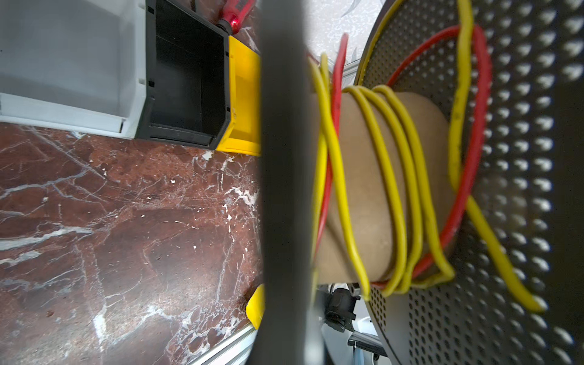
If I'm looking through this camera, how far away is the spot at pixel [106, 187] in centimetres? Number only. 27.6
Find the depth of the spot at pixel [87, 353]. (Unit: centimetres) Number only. 25.5
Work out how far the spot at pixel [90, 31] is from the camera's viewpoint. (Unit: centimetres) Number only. 27.0
